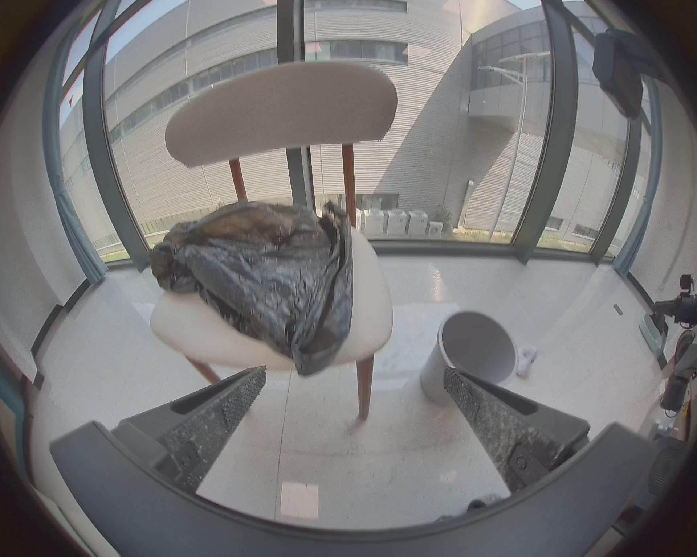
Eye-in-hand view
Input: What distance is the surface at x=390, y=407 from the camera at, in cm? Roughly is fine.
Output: That's 47 cm.
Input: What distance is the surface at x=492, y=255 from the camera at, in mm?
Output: 1102 mm or so.
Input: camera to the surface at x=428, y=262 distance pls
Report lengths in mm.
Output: The camera is 1017 mm from the surface at x=428, y=262.
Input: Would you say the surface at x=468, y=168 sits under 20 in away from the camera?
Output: Nope.
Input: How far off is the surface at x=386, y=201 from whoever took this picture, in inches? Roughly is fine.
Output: Roughly 36 in.
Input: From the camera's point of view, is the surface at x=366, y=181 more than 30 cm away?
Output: Yep.
